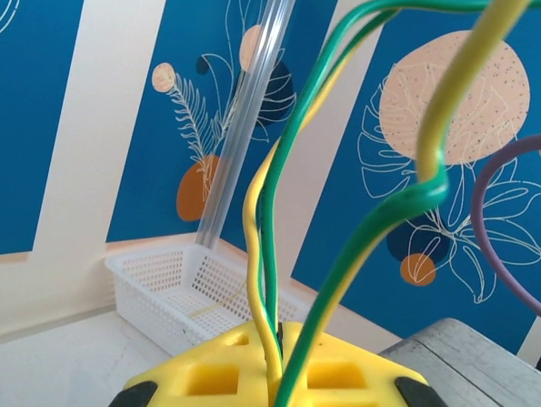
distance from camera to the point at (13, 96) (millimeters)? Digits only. 438
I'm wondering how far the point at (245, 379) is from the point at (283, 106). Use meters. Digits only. 0.761
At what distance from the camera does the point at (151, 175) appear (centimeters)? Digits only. 67.0
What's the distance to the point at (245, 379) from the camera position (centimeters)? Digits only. 6.6
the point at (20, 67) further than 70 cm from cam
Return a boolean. False
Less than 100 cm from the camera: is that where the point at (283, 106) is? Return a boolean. True
